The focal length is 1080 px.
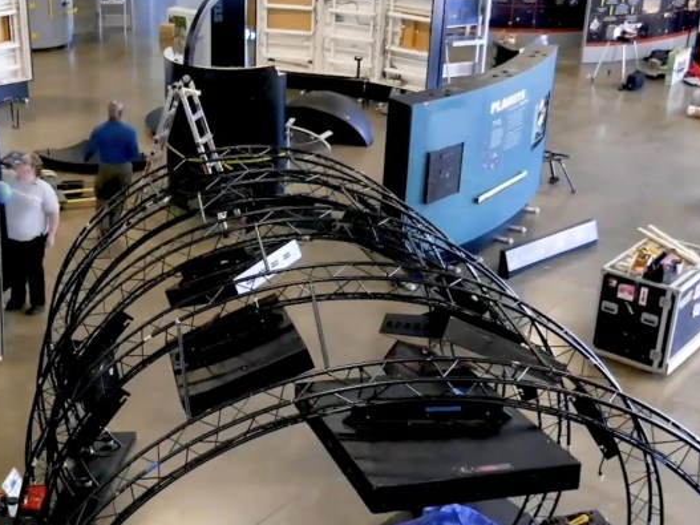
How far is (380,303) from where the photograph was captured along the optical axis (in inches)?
427

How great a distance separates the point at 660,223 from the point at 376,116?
535 cm

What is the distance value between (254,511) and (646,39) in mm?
14996

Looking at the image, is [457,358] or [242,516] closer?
[457,358]

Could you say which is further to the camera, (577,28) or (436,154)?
(577,28)

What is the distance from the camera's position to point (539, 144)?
42.2 ft

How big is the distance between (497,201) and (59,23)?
10.3 m

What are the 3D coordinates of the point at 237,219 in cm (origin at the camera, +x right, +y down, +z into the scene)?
(-74, -28, 706)

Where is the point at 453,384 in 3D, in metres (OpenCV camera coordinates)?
(0.60, 0.72, 6.34)

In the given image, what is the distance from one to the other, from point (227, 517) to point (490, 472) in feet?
8.54

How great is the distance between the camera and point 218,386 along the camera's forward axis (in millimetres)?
5894

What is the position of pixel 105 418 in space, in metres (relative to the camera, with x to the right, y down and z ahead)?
(-1.41, 0.89, 6.11)

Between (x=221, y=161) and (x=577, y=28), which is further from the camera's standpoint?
(x=577, y=28)

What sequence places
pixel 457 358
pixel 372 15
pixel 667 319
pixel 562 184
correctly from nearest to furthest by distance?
pixel 457 358 → pixel 667 319 → pixel 562 184 → pixel 372 15

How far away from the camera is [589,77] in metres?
19.2

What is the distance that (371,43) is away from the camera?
1700 cm

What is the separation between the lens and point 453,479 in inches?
220

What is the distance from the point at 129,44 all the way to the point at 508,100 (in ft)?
33.5

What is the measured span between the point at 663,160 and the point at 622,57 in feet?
16.5

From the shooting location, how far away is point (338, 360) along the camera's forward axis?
382 inches

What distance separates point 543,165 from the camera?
14.9 metres

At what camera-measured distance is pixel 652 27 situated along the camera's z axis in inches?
791

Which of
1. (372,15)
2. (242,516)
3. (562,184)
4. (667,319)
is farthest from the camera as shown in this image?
(372,15)
